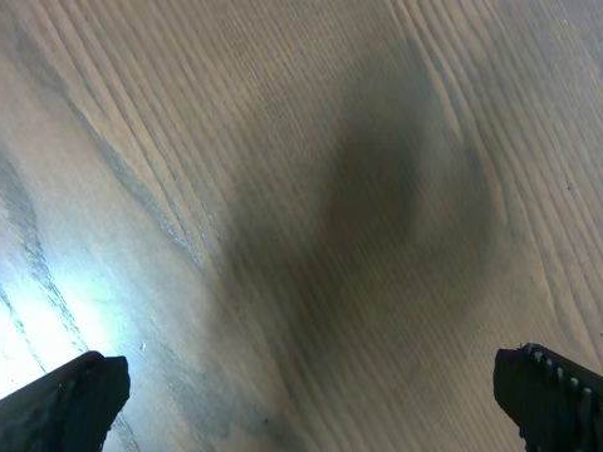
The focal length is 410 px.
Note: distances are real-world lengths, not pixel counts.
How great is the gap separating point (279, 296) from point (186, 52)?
0.144 meters

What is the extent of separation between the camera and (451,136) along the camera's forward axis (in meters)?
0.265

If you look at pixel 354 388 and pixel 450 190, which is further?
pixel 450 190

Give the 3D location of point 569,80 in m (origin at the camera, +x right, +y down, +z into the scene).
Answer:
(0.199, -0.108, 0.296)

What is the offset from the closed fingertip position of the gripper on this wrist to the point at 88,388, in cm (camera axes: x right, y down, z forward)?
(-4.6, 0.0, -1.0)

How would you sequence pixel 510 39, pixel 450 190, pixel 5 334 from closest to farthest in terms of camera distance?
pixel 5 334 < pixel 450 190 < pixel 510 39

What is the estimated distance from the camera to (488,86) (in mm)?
275

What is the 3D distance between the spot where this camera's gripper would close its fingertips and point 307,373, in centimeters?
14.3

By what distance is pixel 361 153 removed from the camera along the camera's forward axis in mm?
246

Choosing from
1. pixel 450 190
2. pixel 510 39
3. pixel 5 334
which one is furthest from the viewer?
pixel 510 39

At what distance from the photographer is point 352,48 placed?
250 millimetres

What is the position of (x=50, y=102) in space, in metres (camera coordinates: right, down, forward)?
(-0.125, -0.062, 0.204)

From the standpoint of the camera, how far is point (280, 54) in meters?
0.237

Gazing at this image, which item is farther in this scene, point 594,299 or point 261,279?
point 594,299

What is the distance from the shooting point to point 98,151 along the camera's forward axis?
209 millimetres

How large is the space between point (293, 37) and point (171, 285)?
0.158 metres

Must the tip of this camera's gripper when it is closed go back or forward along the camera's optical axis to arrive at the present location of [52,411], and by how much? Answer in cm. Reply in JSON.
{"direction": "back", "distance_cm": 2.2}

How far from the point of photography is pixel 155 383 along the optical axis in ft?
0.685

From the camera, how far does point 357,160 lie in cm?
24.6

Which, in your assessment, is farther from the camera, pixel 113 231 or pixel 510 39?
pixel 510 39

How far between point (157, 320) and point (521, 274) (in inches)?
9.15

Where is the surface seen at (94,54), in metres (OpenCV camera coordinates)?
(-0.106, -0.088, 0.211)

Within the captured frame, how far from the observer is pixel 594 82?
11.90 inches

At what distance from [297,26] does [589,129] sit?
0.230 m

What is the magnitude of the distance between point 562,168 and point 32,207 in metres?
0.333

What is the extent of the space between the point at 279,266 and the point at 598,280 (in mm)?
238

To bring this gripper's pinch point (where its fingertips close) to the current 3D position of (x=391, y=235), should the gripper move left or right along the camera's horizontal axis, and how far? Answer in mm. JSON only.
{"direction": "right", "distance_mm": 54}
